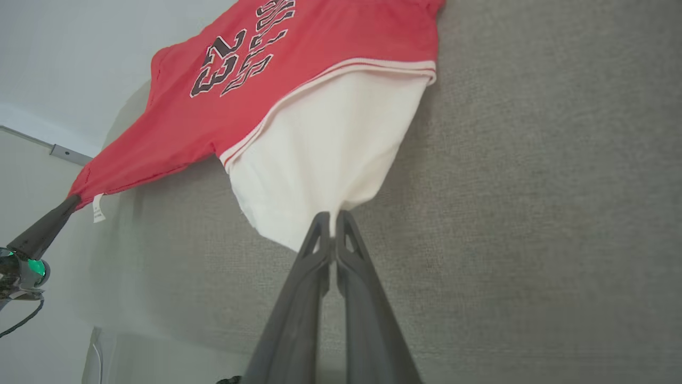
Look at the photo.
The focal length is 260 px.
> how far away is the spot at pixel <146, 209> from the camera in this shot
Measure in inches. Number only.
12.2
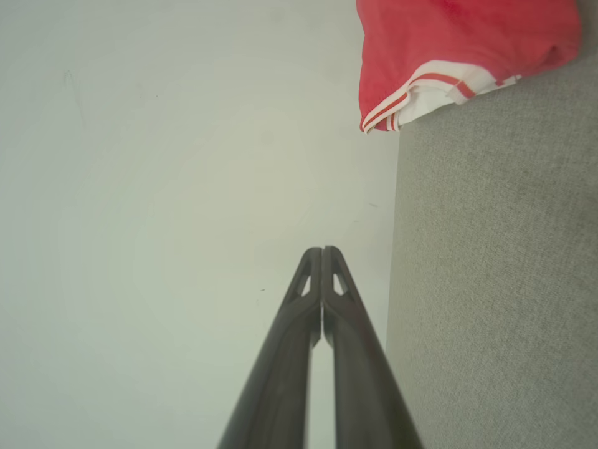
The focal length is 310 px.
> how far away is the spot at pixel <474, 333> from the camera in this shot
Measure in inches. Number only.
8.0
